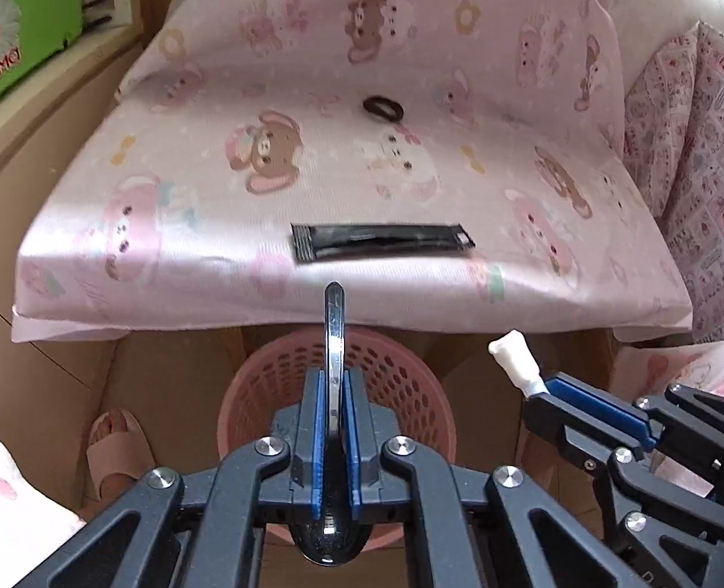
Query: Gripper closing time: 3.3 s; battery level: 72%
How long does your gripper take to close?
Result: 3.3 s
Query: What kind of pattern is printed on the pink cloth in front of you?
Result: cartoon animals
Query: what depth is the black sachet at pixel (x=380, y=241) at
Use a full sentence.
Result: Seen from the camera, the black sachet at pixel (x=380, y=241) lies at a depth of 179 millimetres.
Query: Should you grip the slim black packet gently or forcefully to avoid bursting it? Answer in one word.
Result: gently
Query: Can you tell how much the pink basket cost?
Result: No, I can't tell its price from the photo.
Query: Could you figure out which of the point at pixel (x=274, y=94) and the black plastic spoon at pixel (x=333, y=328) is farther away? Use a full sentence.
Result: Out of the point at pixel (x=274, y=94) and the black plastic spoon at pixel (x=333, y=328), the one further from the camera is the point at pixel (x=274, y=94).
